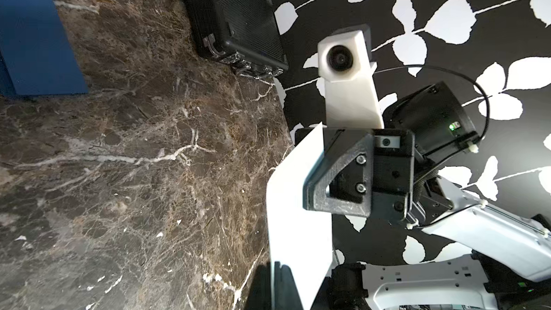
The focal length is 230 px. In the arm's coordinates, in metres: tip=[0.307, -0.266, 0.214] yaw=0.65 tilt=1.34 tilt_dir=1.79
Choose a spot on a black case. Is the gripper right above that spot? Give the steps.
Black case: at (230, 9)
Spot straight below the gripper: (48, 296)
Gap right in the image: about 0.048 m
Gap up in the image: about 0.400 m
Image right, in the arm's axes = (cos(yaw), sin(yaw)) = (cos(0.65), sin(0.65)) = (0.796, 0.605)
Image up, in the arm's axes = (-sin(yaw), cos(yaw)) = (-0.605, 0.796)
Move = gap right * image right + gap up * image up = 0.048 * (0.796, 0.605) + 0.400 * (-0.605, 0.796) = (-0.204, 0.347) m
New position = tip + move = (0.307, -0.266) + (-0.204, 0.347) = (0.103, 0.081) m
Distance to move = sqrt((-0.204)^2 + 0.347^2) = 0.403 m
Lined up (within 0.02 m)? 0.403 >= 0.02, so no
